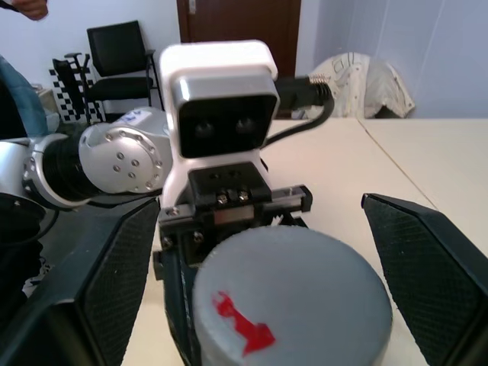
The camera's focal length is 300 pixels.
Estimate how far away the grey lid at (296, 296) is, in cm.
7.9
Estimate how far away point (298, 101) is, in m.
0.15
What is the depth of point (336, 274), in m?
0.09
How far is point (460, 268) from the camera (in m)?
0.06
